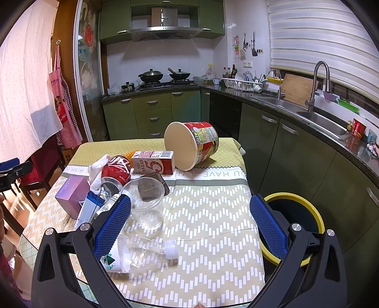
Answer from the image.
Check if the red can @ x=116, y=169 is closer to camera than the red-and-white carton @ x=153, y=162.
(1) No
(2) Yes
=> 2
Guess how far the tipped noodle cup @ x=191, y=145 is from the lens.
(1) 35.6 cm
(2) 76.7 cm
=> 1
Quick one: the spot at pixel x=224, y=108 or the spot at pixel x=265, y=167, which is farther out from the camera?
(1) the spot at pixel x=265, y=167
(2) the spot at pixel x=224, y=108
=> 2
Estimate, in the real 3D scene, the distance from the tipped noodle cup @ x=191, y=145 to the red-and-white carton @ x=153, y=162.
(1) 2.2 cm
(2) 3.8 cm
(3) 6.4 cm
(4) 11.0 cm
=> 4
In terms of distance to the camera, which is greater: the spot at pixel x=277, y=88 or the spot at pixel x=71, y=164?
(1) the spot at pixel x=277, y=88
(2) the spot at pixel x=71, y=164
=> 1
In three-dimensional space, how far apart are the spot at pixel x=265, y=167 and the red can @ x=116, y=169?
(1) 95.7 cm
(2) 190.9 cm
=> 1
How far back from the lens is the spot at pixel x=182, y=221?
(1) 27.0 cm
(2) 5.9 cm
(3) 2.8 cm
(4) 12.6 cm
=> 1
